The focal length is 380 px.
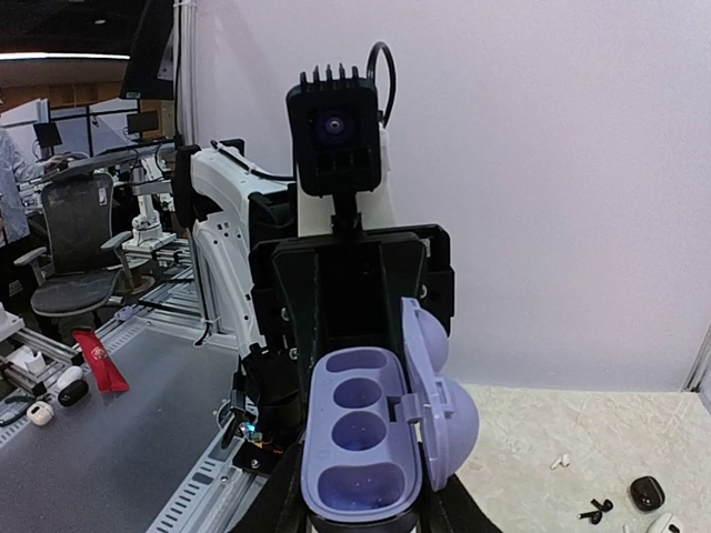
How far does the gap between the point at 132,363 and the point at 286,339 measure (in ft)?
2.070

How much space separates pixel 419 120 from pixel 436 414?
0.519 meters

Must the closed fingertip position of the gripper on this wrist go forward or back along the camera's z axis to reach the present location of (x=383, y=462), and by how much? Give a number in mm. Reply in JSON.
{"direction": "back", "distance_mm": 19}

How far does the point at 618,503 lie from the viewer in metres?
0.342

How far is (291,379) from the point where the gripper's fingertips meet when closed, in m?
0.371

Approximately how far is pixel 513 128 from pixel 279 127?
367mm

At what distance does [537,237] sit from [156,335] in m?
0.769

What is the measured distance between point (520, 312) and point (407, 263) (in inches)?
20.13

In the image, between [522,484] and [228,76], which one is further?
[228,76]

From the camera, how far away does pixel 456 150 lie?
20.83 inches

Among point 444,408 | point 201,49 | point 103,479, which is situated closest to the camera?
point 444,408

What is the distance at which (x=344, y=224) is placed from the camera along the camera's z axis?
0.611 ft

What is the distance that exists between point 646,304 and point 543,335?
201 millimetres

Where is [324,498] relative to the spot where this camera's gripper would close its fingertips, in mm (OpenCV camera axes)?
(-8, -3, -23)

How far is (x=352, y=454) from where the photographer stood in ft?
0.253

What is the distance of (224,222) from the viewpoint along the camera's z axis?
1.547 ft

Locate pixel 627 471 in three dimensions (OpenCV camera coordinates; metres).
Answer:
(0.383, 0.292, 0.386)

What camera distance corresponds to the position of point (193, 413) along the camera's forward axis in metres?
0.532

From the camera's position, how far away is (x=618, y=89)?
427 mm

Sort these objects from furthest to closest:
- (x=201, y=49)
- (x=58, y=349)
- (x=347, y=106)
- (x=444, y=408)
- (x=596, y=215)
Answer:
1. (x=58, y=349)
2. (x=201, y=49)
3. (x=596, y=215)
4. (x=347, y=106)
5. (x=444, y=408)

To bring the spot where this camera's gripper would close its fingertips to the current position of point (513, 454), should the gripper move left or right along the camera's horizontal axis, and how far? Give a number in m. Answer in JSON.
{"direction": "right", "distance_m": 0.218}

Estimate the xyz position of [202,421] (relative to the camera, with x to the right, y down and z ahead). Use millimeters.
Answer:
(-236, 240, 516)

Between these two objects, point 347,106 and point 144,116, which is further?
point 144,116

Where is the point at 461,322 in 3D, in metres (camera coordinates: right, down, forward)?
(0.178, 0.097, 0.624)

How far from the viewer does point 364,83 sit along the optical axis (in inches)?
5.19

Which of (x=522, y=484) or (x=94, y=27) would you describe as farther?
(x=94, y=27)

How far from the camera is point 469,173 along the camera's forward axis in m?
0.537
